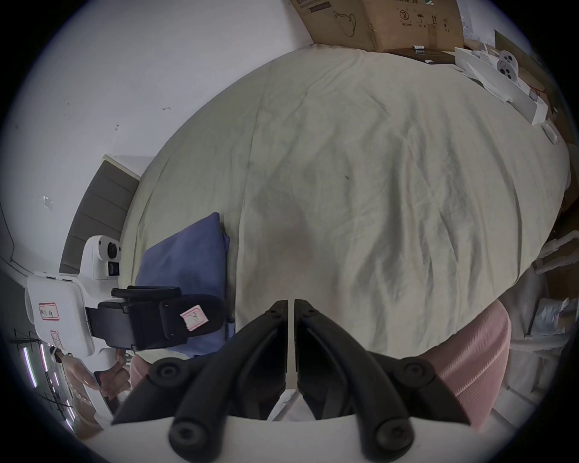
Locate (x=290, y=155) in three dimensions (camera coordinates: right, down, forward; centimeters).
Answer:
(0.2, -10.6, 22.4)

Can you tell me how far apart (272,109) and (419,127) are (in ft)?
0.94

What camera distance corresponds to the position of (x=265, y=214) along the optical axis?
206 mm

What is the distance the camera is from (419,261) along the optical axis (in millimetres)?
117

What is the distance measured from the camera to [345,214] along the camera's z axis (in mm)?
162

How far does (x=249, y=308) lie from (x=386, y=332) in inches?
5.41

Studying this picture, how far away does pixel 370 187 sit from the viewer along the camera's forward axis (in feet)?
0.52

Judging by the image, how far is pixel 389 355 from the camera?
10.2cm

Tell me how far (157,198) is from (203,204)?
0.32 m

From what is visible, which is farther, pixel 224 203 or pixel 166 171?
pixel 166 171

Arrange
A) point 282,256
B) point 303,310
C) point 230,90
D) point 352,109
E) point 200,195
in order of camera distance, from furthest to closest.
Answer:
point 230,90 > point 200,195 > point 352,109 > point 282,256 > point 303,310

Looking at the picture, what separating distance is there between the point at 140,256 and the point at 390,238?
22.73 inches

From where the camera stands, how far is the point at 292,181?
0.674 ft

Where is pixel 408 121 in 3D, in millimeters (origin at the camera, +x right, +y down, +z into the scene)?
(159, -148, 162)

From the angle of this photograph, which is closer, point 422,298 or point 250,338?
point 250,338

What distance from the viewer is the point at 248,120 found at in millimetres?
332

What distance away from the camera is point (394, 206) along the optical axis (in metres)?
0.14

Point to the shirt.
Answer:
(188,260)
